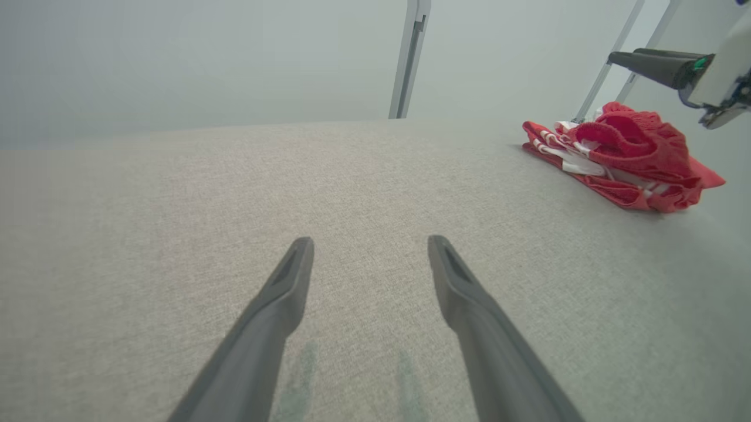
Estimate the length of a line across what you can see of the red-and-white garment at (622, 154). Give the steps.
Real size ≈ 10.8 cm
Opposite edges: (599, 194), (648, 112)
Size in pixels = √((648 − 599)² + (194 − 112)²) = 96 px
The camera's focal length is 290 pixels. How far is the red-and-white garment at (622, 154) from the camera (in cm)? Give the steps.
Distance from the camera = focal length × real size ÷ size in pixels = 290 × 10.8 ÷ 96 = 32.6 cm
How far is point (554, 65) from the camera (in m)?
1.044
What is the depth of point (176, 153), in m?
0.266
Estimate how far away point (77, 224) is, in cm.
17.7
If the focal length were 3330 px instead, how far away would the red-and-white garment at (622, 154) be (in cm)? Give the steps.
Distance from the camera = focal length × real size ÷ size in pixels = 3330 × 10.8 ÷ 96 = 374.6 cm
